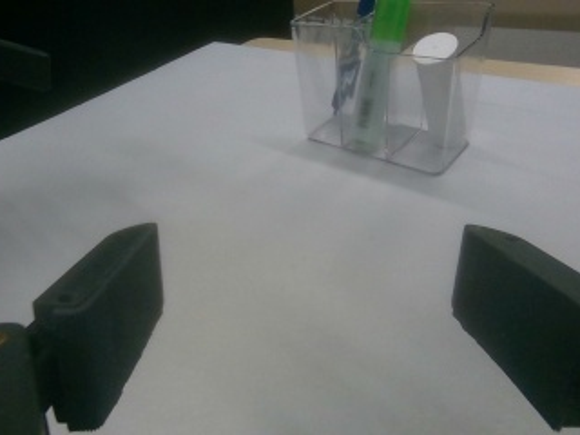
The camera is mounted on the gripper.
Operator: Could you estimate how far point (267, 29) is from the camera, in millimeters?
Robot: 1350 millimeters.
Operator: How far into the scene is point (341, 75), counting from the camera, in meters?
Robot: 0.294 meters.
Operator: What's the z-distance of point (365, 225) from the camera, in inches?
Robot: 10.4 inches.
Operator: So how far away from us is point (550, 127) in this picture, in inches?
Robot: 12.8 inches.
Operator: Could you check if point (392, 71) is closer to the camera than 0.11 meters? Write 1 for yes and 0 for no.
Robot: 0
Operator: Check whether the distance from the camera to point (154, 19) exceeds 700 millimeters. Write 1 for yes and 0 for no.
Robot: 1
